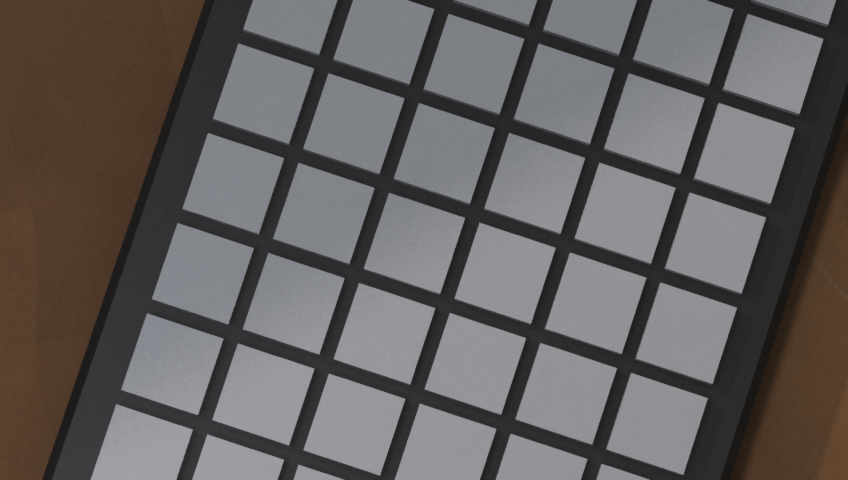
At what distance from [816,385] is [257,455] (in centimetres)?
11.5

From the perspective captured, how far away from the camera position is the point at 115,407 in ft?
2.464

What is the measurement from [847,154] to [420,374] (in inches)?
3.94

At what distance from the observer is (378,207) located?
2.491 feet

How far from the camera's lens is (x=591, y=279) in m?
0.756

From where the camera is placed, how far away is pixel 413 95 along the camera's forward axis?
76.2 centimetres

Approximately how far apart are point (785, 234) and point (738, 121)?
25mm

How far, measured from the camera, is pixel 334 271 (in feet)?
2.486

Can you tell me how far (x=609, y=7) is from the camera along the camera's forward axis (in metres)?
0.761

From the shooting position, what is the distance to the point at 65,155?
77.3 centimetres

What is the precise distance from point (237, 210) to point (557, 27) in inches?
2.91

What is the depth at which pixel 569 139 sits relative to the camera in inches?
29.98

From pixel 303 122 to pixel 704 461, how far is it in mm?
105

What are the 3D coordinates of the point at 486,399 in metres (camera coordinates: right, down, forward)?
(0.012, 0.032, 0.753)

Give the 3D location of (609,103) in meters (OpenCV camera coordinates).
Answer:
(0.037, -0.027, 0.762)

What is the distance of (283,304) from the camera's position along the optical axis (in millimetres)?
754

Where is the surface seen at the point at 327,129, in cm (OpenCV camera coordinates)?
(-1.9, -2.2, 75.7)

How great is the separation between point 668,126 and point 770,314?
0.043m
